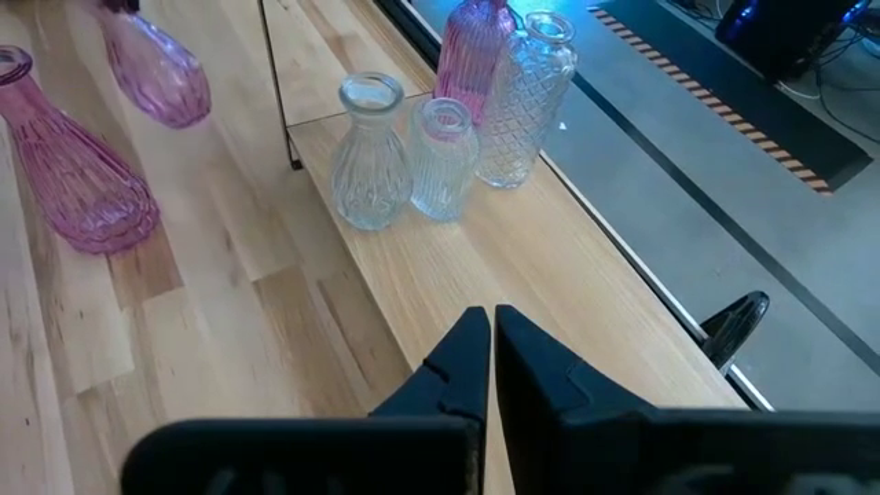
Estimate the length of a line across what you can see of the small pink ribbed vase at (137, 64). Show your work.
True span ≈ 5.4 cm
Endpoints: (119, 83), (167, 34)
Apparent span = √((167 − 119)² + (83 − 34)²) = 69 px
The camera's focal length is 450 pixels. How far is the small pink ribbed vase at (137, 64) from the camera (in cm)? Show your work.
Depth = focal length × true span / apparent span = 450 × 5.4 / 69 = 35.2 cm
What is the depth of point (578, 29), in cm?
228.4
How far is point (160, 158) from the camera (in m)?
0.398
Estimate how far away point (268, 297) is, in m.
0.343
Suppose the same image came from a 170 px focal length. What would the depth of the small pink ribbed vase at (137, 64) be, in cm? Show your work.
Depth = focal length × true span / apparent span = 170 × 5.4 / 69 = 13.3 cm
